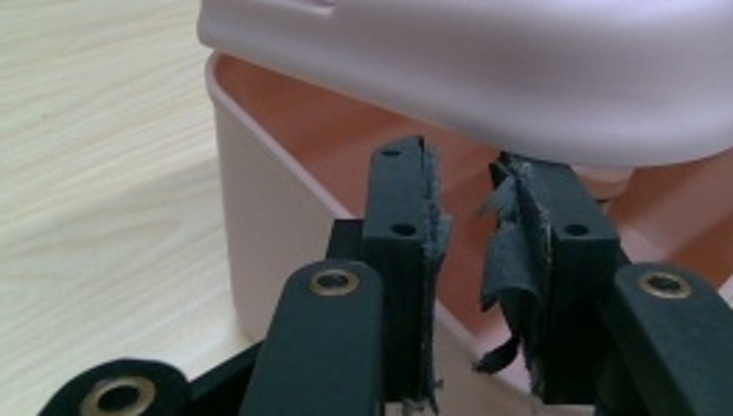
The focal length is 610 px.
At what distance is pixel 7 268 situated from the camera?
0.285m

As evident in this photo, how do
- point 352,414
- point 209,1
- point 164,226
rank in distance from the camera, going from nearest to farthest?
point 352,414
point 209,1
point 164,226

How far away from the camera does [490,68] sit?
3.68 inches

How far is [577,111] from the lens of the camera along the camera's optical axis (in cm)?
8.7

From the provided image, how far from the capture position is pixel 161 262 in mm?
294

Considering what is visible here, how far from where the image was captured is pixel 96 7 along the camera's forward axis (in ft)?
1.490

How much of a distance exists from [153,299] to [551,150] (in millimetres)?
231

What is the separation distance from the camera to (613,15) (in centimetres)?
8.2

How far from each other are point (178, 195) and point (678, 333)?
296 millimetres

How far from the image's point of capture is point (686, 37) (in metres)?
0.089

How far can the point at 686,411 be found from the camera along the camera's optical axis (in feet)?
0.174

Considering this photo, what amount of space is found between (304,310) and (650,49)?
0.195ft

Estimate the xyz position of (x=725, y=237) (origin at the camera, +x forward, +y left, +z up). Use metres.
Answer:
(0.286, -0.175, -0.015)

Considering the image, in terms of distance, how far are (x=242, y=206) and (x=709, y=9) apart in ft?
0.484

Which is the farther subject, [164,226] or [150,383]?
[164,226]

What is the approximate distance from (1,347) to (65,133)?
13.7 cm

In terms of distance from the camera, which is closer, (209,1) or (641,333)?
(641,333)

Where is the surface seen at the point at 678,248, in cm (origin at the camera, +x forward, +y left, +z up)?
(31.3, -16.5, -2.2)

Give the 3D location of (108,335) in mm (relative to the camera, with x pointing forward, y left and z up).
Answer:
(266, 107, -52)

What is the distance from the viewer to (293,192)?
0.166 m

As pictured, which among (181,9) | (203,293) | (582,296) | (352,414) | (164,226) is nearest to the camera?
(352,414)

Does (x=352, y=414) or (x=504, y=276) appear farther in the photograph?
(x=504, y=276)

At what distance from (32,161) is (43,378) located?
0.436 ft
